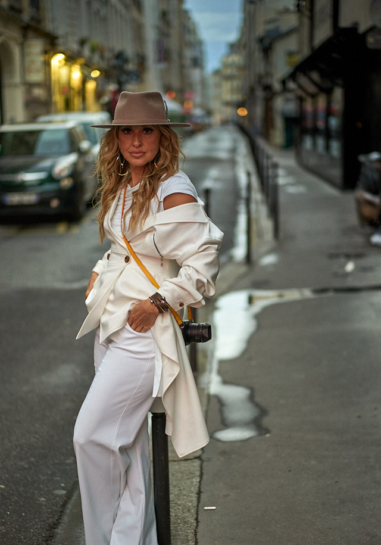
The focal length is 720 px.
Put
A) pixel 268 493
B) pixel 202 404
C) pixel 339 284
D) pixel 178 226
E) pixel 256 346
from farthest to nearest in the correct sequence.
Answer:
pixel 339 284
pixel 256 346
pixel 202 404
pixel 268 493
pixel 178 226

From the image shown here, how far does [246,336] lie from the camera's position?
20.8ft

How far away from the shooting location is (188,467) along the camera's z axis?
381 centimetres

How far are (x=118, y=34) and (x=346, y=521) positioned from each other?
4873cm

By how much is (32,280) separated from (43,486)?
5575mm

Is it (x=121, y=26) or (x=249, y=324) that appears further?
(x=121, y=26)

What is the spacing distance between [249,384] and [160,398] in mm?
2478

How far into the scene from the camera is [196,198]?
8.66 feet

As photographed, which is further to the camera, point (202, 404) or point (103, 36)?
point (103, 36)

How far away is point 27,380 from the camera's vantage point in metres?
5.36

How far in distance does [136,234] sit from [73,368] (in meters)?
3.22

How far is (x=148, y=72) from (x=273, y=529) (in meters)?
64.4

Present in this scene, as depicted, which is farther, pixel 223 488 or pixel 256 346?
pixel 256 346

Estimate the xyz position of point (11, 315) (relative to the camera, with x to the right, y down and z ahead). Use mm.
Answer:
(-1827, 436, 7336)

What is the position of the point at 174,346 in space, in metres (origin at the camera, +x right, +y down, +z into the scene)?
(-0.06, 0.26, 2.56)

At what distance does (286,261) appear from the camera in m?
9.80

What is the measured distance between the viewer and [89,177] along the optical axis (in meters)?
3.06

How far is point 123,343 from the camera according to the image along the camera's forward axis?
8.52 feet

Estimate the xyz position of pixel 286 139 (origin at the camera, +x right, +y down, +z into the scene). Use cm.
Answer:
(552, -763, 4141)

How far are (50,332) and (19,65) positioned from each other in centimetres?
2168

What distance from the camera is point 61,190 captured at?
13.1 m

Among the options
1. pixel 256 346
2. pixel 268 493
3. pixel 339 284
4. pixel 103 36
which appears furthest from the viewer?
pixel 103 36

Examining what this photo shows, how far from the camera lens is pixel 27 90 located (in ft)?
87.7
